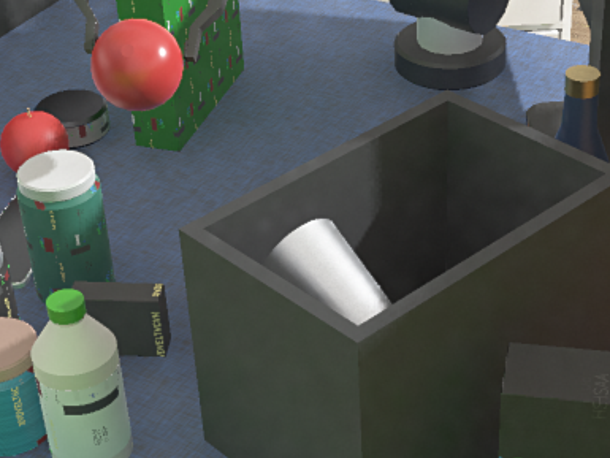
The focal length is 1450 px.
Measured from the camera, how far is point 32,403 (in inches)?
47.92

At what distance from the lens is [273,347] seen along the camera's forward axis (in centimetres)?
108.6

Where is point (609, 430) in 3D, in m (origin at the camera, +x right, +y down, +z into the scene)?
(0.216, 0.143, 1.028)

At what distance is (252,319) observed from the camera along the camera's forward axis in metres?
1.092

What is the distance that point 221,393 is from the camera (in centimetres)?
118.4

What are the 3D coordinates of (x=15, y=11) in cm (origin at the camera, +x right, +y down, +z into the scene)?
(-38.0, -28.4, 191.5)

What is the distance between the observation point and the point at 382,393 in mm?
1040

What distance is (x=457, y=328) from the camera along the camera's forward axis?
1073 mm

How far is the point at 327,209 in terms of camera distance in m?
1.212

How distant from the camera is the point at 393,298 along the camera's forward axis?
132.8 centimetres
